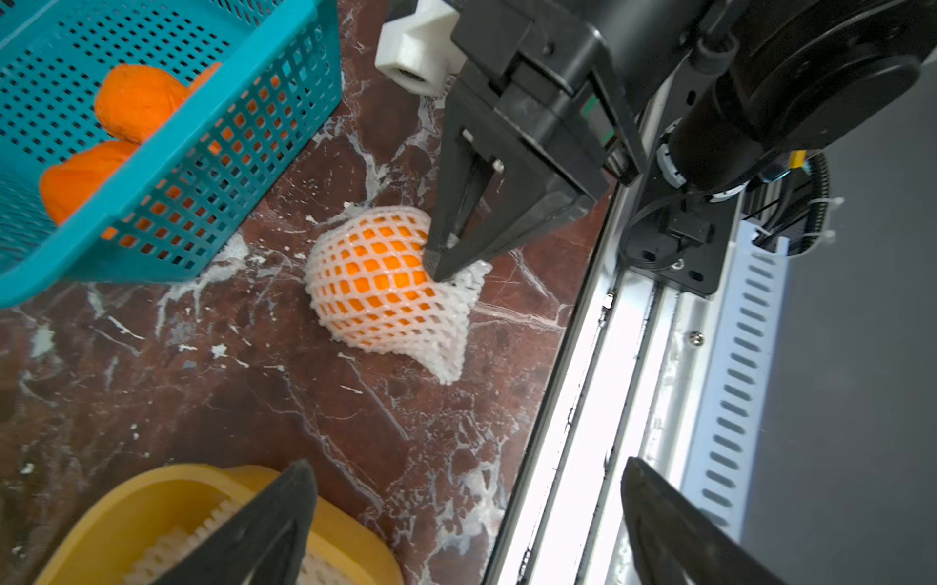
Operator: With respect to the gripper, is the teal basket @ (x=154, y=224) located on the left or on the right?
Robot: left
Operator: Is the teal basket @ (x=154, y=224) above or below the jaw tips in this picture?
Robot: above
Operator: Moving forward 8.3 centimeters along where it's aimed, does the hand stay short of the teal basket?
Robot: yes
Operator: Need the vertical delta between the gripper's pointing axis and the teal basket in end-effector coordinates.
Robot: up 3.8 centimeters
